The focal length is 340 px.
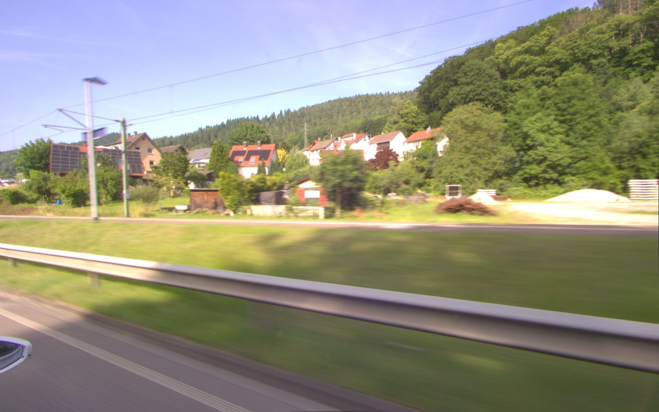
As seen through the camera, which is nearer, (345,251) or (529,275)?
(529,275)

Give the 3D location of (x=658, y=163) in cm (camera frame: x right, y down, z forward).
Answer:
(4389, -620, 4500)

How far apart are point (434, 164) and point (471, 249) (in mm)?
74491

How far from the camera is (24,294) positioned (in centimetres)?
603

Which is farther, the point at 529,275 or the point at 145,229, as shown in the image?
the point at 145,229

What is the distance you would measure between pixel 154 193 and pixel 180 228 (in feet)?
107

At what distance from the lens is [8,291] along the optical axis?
6366mm

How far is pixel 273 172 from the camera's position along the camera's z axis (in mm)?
53614

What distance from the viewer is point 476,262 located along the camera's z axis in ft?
16.8

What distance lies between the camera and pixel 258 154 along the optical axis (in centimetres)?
7953

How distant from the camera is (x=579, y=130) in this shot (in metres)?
54.9

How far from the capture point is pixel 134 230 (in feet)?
30.8

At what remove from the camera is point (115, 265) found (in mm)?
5534

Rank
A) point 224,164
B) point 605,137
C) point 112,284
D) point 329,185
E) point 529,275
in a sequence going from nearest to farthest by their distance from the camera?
1. point 529,275
2. point 112,284
3. point 329,185
4. point 605,137
5. point 224,164

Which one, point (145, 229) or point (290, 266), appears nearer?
point (290, 266)

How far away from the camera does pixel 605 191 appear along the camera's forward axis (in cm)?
5059

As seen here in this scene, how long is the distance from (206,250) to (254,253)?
48.5 inches

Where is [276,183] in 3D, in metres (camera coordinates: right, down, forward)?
(-6.11, -3.17, 38.24)

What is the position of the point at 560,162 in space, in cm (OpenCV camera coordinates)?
(3745, -778, 5467)

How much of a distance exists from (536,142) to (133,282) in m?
64.3

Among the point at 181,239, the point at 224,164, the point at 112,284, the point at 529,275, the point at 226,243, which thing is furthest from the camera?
the point at 224,164

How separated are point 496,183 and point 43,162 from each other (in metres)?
86.8

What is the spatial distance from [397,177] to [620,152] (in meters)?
38.3
